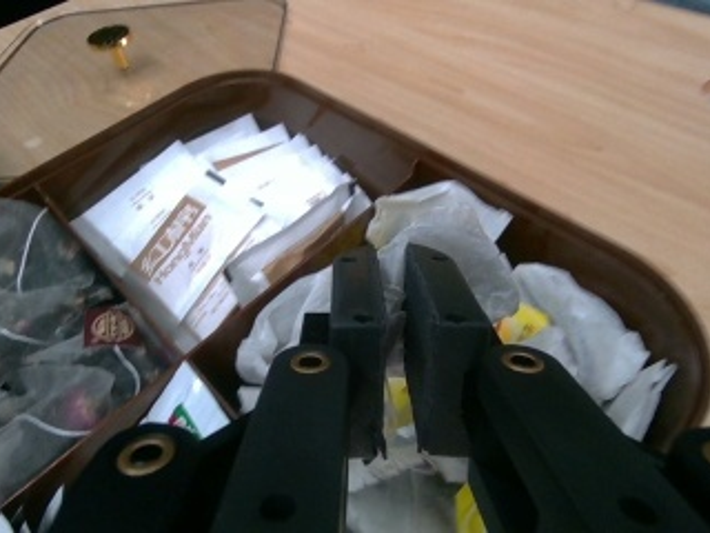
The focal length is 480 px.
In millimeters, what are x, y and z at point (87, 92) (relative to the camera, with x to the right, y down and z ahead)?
(-209, -136, 368)

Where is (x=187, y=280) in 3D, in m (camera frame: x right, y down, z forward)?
(-0.073, 0.006, 0.207)

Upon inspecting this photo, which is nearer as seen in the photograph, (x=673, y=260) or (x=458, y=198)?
(x=458, y=198)

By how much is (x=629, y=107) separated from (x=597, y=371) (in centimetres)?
22.1

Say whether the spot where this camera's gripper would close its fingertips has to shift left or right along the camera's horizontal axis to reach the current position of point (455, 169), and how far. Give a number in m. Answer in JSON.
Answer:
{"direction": "right", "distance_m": 0.035}

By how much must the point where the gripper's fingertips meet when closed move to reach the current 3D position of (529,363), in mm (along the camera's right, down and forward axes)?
(20, 8, -40)

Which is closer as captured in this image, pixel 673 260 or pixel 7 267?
pixel 7 267

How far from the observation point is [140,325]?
7.33 inches

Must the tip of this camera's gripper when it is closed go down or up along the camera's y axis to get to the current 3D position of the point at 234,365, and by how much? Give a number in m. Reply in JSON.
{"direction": "down", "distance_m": 0.029}

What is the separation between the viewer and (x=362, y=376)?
0.259ft

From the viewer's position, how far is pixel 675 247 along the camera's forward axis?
9.42 inches

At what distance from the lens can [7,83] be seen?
388mm

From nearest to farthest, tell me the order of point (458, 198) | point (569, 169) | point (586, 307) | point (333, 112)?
point (586, 307)
point (458, 198)
point (333, 112)
point (569, 169)

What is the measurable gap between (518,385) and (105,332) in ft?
0.531

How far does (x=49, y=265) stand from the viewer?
0.198m

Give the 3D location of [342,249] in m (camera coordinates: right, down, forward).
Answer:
(-0.005, -0.007, 0.195)

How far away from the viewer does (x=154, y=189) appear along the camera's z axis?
0.244 m

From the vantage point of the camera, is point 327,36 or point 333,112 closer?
point 333,112

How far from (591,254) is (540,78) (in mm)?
214

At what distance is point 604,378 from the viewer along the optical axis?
160mm

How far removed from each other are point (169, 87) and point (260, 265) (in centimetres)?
24.5

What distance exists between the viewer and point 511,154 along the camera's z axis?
290 millimetres

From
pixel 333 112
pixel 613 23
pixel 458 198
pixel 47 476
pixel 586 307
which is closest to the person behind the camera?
pixel 47 476

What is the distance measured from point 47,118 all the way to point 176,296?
243 millimetres

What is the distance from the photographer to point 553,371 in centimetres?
6.9

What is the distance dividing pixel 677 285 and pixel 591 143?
0.105m

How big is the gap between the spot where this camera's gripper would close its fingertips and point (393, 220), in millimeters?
89
